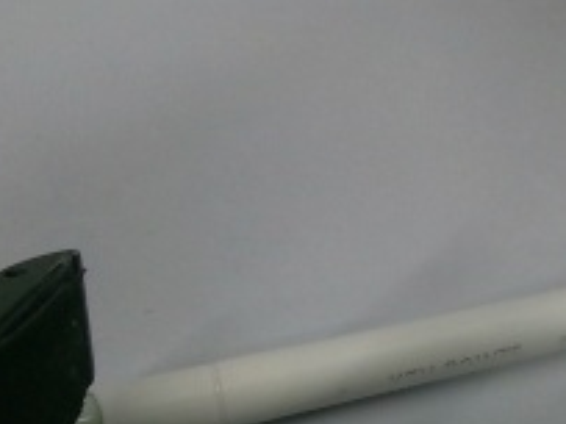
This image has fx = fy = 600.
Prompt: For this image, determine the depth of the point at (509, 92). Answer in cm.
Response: Around 16.9 centimeters.

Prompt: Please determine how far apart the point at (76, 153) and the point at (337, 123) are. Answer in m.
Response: Looks like 0.067 meters.

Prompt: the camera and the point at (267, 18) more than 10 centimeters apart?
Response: yes

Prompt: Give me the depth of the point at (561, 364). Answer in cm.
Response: It's about 12.7 centimeters away.

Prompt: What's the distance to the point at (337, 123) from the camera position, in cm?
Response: Looks like 16.1 centimeters.

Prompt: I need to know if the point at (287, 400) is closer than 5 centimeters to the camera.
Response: no

